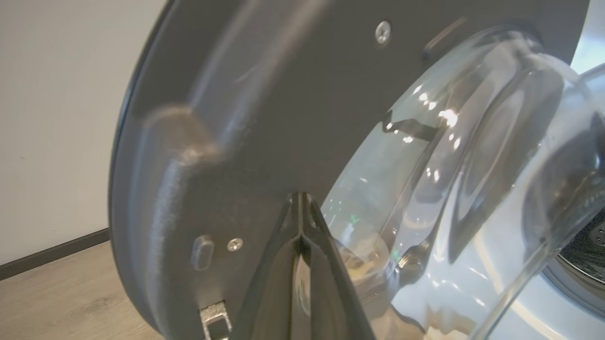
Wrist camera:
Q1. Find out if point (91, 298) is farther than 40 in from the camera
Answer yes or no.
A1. no

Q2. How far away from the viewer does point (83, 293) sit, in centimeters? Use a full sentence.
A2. The camera is separated from point (83, 293) by 54.9 cm.

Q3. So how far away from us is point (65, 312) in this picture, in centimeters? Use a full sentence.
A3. Point (65, 312) sits 50.5 cm from the camera.

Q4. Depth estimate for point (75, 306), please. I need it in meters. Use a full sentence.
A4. The camera is separated from point (75, 306) by 0.521 m.

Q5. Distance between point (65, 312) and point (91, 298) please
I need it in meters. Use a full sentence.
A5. The distance from point (65, 312) to point (91, 298) is 0.054 m.

